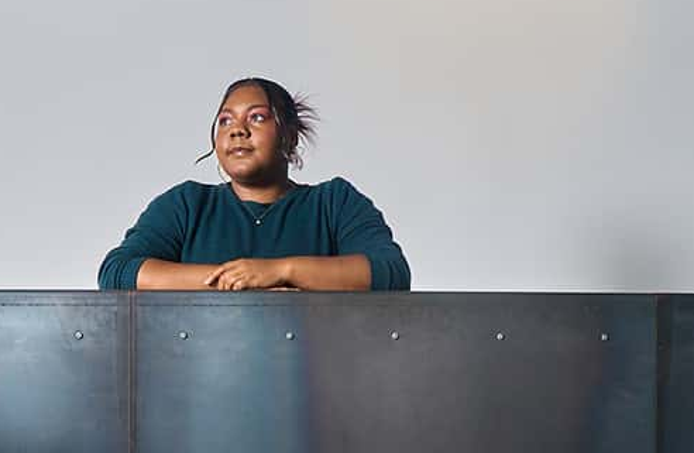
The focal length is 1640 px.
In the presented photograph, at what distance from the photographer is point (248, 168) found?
9.73 ft

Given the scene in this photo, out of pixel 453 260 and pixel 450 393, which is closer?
pixel 450 393

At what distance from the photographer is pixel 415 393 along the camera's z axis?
2.29m

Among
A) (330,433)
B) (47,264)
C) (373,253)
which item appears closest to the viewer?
(330,433)

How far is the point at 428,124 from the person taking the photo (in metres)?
4.52

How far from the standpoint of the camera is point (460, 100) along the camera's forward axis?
4.54 metres

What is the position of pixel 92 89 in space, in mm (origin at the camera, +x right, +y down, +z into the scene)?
(-695, -374, 4455)

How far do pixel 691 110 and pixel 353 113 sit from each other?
0.94m

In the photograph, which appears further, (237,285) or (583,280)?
(583,280)

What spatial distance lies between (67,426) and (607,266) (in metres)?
2.53

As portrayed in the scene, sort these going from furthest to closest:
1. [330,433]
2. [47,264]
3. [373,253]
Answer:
[47,264] → [373,253] → [330,433]

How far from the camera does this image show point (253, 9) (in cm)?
452

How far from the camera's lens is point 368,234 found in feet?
9.42

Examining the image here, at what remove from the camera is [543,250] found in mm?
4536

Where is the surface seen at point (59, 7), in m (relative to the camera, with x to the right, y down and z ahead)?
(-0.79, -0.60, 4.48)

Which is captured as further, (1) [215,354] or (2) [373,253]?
(2) [373,253]

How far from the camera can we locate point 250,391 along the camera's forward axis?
7.48ft

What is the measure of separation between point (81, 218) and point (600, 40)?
151 cm

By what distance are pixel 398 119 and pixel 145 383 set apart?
2338 mm

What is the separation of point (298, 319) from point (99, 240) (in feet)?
7.24

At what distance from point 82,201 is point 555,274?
1302 millimetres

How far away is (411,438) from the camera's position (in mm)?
2288

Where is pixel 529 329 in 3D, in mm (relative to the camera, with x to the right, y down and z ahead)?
(253, 143, 2304)
